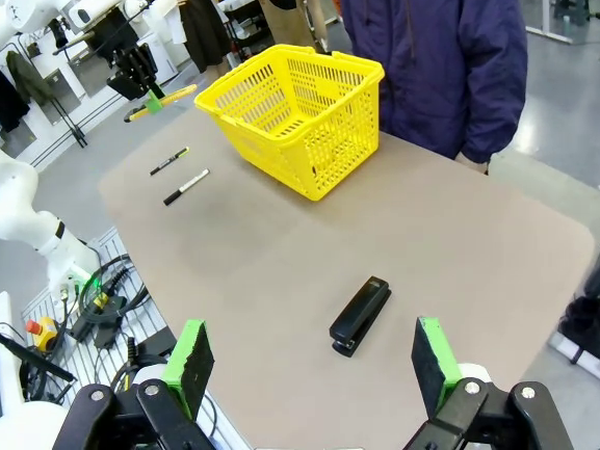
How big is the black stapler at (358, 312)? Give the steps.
Physical size ≈ 12.0 cm
Opposite edges: (336, 349), (380, 279)
Size in the image = √((380 - 336)² + (349 - 279)²) = 83 px
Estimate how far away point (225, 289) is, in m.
0.653
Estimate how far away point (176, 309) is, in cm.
65.7
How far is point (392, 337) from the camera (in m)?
0.507
